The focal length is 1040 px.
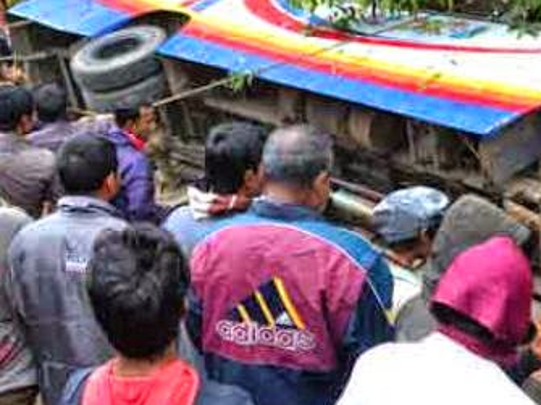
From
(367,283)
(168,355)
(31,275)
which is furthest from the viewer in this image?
(31,275)

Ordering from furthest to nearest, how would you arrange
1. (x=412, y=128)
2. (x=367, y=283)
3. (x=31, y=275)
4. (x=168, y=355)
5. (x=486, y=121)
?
(x=412, y=128) > (x=486, y=121) > (x=31, y=275) > (x=367, y=283) > (x=168, y=355)

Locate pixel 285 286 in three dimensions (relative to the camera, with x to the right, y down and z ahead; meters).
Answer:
(0.04, 0.23, 2.86)

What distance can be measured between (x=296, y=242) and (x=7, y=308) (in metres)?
1.25

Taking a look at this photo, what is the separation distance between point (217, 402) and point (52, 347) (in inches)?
51.9

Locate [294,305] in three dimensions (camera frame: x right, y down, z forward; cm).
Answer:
(7, 28, 286)

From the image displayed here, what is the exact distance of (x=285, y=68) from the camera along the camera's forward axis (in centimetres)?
704

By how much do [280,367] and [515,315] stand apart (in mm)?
938

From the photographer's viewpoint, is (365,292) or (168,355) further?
(365,292)

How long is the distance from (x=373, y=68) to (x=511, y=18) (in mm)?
1005

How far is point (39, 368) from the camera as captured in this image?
3549 mm

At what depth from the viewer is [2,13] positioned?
42.5 feet

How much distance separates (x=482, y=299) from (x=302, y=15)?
5750 mm

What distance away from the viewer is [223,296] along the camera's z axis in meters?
2.94

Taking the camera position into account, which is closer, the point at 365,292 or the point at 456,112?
the point at 365,292

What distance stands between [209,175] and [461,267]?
50.5 inches

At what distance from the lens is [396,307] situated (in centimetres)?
333

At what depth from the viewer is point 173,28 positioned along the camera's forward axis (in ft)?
29.9

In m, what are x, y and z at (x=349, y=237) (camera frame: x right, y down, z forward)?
(0.22, 0.10, 2.85)

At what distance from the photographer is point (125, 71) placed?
848cm

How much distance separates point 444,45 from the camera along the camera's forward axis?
653 centimetres

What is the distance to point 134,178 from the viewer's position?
15.6 feet
